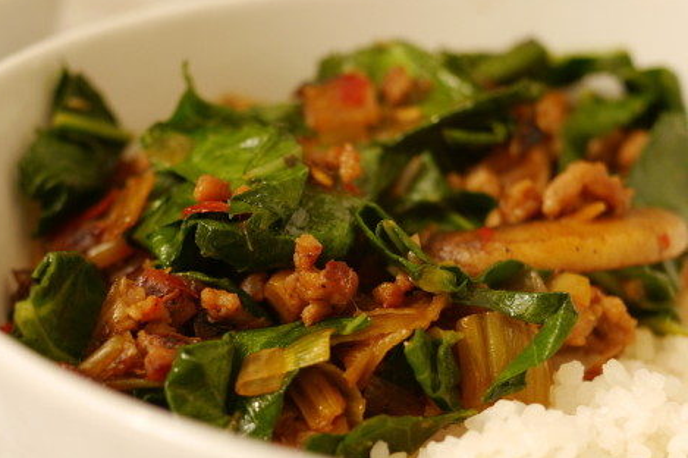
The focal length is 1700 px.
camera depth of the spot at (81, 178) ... 35.3 centimeters
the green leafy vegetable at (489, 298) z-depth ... 31.7 centimeters
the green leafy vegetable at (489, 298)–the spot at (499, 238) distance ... 2.2 centimeters
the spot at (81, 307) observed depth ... 32.5 centimeters
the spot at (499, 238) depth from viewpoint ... 33.5 centimeters
